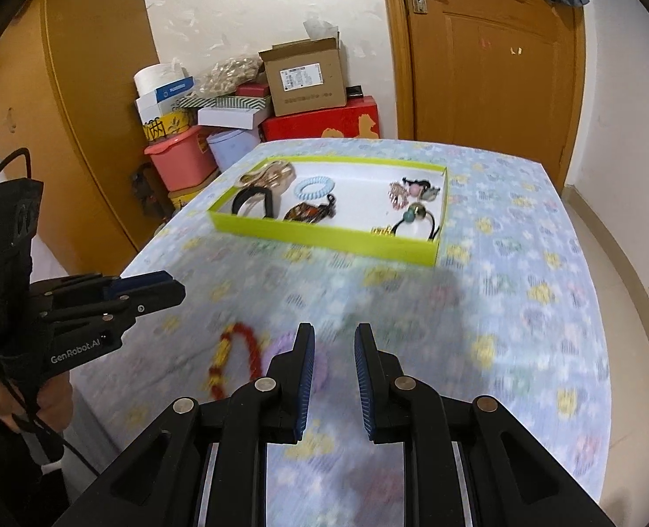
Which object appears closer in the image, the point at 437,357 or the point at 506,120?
the point at 437,357

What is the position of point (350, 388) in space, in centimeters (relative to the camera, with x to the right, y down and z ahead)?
(1.8, 8.8, 17.5)

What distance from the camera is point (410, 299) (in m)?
0.218

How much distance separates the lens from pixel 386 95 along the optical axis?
85.9 centimetres

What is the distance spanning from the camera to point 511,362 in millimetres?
158

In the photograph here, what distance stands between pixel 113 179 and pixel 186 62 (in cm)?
57.3

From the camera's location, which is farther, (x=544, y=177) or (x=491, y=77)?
(x=491, y=77)

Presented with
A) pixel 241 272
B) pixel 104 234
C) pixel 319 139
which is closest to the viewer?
pixel 241 272

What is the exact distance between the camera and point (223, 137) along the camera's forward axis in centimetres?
77.1

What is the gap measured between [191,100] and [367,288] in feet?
2.901

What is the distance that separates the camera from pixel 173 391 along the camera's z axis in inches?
7.39

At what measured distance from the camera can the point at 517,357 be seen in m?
0.159

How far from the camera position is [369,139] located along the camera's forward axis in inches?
18.55

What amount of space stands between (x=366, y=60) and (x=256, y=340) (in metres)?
0.993

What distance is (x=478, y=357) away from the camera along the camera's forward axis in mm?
169

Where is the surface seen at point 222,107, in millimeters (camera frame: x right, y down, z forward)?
(-331, -504, 724)

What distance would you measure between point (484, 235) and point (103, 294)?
14.03 inches
